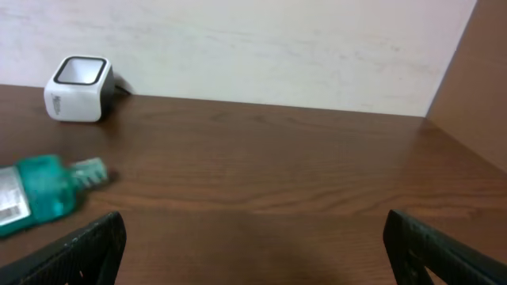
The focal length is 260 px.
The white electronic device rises 3 in from the table.
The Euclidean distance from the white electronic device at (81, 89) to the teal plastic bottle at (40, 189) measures 9 in.
